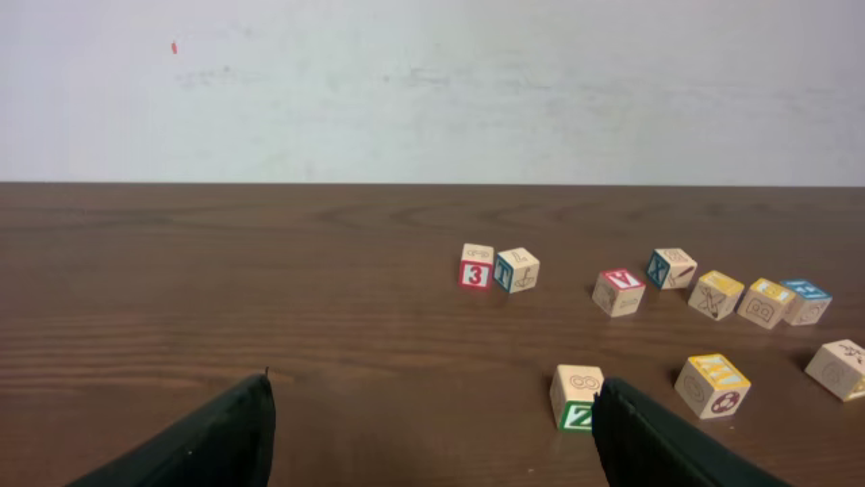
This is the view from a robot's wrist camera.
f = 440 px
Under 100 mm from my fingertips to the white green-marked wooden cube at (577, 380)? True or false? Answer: false
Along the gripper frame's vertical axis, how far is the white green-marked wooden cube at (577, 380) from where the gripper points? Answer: down: 132 mm
